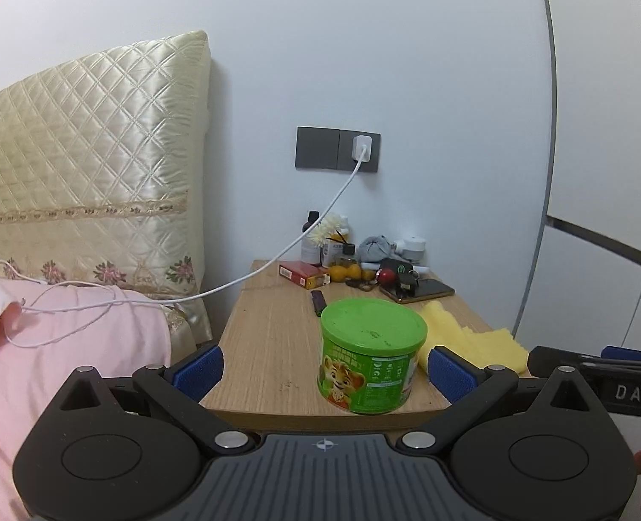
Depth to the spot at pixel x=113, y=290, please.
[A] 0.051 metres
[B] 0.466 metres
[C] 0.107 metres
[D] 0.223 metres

[B]

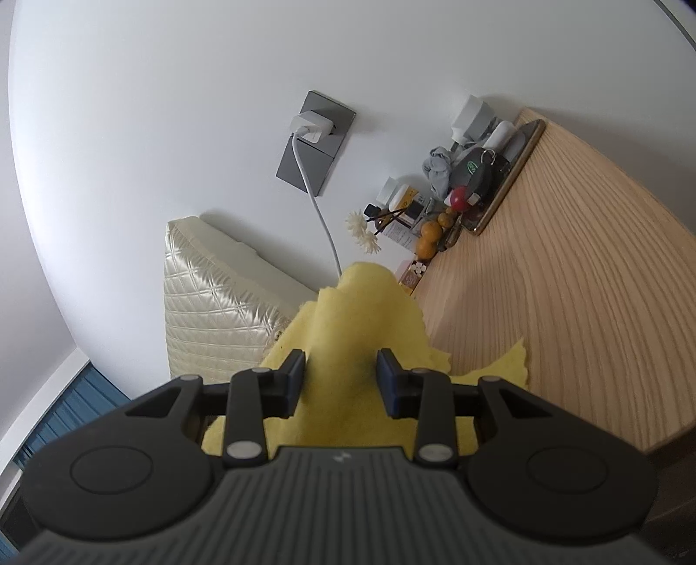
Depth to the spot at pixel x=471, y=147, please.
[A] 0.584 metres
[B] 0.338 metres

[B]

